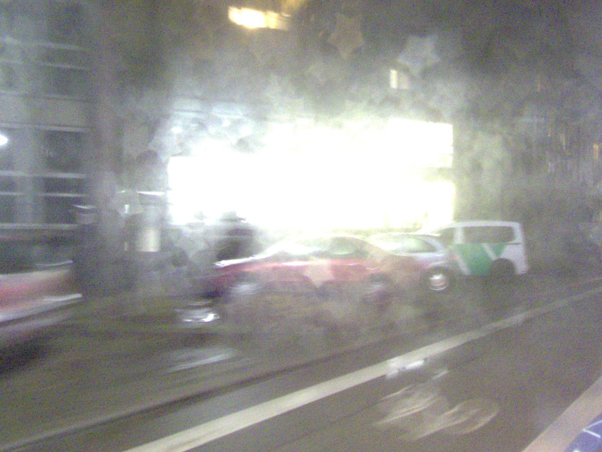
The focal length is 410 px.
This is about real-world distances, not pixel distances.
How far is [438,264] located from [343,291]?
10.8ft

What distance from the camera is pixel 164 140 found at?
632 inches

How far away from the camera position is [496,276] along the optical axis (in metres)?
12.3

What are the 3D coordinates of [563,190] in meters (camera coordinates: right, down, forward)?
(20.65, -2.68, 34.39)

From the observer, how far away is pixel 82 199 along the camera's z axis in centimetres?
1182

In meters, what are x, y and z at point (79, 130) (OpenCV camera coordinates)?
(-6.64, -2.75, 11.80)

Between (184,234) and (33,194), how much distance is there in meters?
4.58

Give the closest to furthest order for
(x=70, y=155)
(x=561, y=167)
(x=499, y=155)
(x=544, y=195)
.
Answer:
(x=70, y=155) → (x=499, y=155) → (x=544, y=195) → (x=561, y=167)

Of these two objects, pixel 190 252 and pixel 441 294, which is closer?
pixel 441 294

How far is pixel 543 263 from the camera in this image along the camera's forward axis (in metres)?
15.1

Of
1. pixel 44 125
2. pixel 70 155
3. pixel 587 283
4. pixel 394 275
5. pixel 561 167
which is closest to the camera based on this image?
pixel 394 275

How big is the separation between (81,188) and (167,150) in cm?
484

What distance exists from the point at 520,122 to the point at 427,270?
28.8m

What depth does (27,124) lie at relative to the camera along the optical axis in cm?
1134

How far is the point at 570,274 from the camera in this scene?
14245 millimetres

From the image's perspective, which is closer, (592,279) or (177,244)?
(177,244)

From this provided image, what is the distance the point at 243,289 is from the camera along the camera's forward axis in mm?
8042

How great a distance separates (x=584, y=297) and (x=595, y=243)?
974 cm

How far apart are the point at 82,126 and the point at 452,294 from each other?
36.5ft

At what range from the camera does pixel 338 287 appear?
8.12m

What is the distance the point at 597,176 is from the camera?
48.5 meters

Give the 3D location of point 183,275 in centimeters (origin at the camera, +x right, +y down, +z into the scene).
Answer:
(-343, 138, 1167)

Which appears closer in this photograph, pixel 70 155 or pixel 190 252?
pixel 190 252
